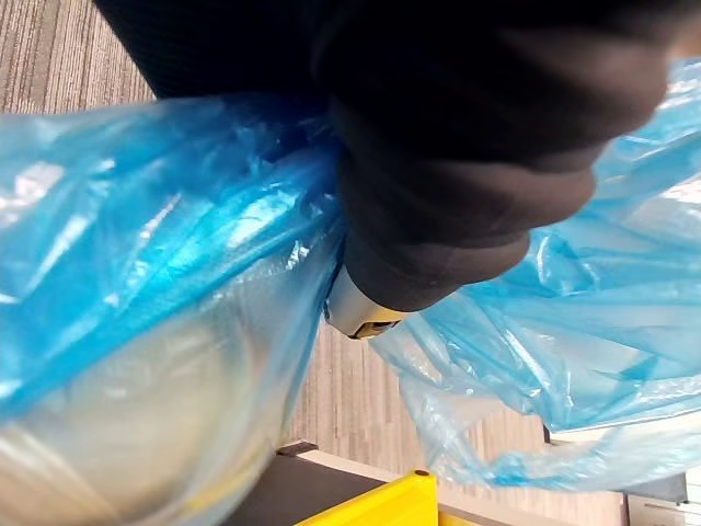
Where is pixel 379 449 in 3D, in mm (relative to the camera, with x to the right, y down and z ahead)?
(61, 529, 994)

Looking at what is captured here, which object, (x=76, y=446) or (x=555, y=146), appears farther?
(x=76, y=446)

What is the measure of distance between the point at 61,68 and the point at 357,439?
1.03 metres

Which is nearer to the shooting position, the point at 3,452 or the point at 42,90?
the point at 3,452

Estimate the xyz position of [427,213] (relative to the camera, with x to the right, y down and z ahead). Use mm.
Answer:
(13, -11, 63)

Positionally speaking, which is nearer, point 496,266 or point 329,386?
point 496,266

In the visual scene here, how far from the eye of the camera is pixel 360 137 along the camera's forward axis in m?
0.06

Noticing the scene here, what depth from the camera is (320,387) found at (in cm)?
86.9

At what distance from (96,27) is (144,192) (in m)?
0.78

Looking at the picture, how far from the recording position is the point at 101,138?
10.1 cm

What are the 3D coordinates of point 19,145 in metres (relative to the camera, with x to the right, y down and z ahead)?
(-0.105, -0.039, 0.102)

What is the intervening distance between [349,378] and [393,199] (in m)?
0.93

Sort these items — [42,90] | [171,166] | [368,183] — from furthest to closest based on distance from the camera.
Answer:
[42,90]
[171,166]
[368,183]

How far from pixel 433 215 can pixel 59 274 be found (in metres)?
0.11

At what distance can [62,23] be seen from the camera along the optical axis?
1.860 feet

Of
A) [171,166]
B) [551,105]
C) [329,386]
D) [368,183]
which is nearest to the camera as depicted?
[551,105]

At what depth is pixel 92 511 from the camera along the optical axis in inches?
5.17

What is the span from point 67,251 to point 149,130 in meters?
0.04

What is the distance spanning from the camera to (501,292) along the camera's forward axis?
0.12 m

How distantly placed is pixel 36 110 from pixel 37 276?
658 mm

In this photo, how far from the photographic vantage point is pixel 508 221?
61 millimetres

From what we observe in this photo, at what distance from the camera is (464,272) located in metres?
0.08

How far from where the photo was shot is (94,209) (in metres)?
0.10
